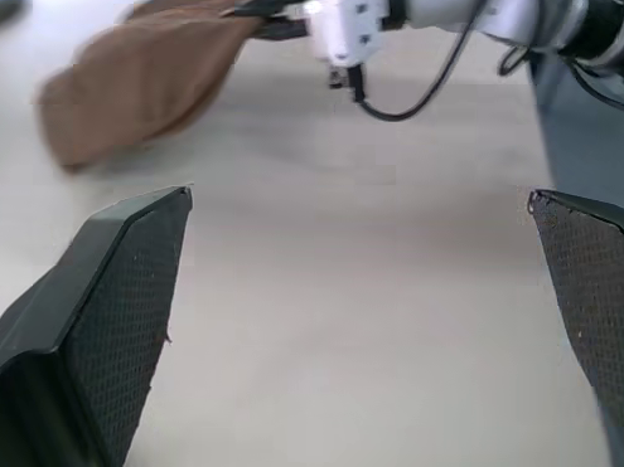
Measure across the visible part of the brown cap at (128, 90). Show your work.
Actual size ≈ 18.2 cm
Edges: (52, 149), (226, 17)
Apparent size = √((226 − 52)² + (149 − 17)²) = 218 px
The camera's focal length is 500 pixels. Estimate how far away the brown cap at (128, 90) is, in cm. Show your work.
Distance = focal length × actual size ÷ apparent size = 500 × 18.2 ÷ 218 = 41.7 cm
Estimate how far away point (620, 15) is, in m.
0.380
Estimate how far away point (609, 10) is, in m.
0.378
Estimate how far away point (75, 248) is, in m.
0.072
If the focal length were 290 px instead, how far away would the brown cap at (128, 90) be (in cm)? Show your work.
Distance = focal length × actual size ÷ apparent size = 290 × 18.2 ÷ 218 = 24.2 cm
